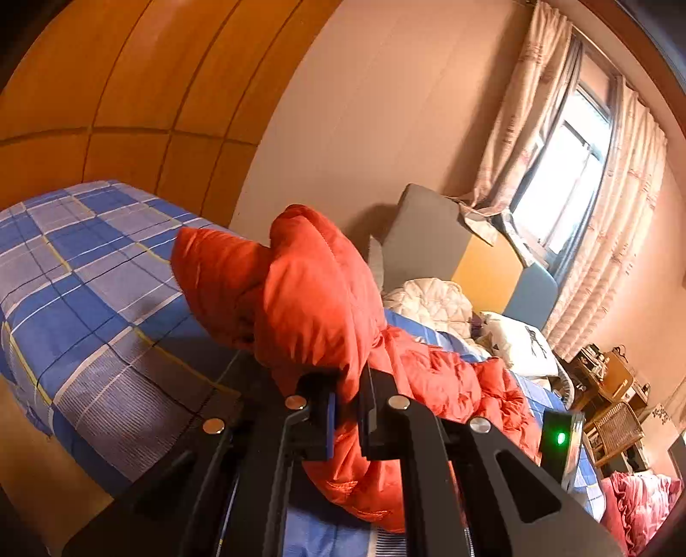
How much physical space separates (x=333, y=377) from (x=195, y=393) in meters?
0.197

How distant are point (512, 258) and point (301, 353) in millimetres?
1339

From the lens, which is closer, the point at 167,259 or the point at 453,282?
the point at 167,259

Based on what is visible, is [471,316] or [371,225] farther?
[371,225]

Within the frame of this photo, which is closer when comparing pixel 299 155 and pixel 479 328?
pixel 479 328

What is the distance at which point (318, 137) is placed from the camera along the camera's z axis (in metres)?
1.252

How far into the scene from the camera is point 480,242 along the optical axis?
1.093 meters

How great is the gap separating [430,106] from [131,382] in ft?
5.043

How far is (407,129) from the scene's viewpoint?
1169 mm

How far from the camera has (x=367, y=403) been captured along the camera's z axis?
3.10 inches

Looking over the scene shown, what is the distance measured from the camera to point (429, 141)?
117.4 cm

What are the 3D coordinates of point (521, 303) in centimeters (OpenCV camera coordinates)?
(93.6, 9.3, 113.7)

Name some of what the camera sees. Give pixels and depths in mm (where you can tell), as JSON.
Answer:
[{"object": "green light", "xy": [560, 437]}, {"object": "blue checked sheet", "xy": [86, 274]}, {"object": "orange jacket", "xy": [313, 300], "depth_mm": 88}]

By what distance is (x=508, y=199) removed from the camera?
1025 mm

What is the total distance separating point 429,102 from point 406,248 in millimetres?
829

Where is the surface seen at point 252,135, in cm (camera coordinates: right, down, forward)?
(-46.7, -78.7, 116.6)

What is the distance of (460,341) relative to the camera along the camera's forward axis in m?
0.567

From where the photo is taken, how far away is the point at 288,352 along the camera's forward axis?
89mm
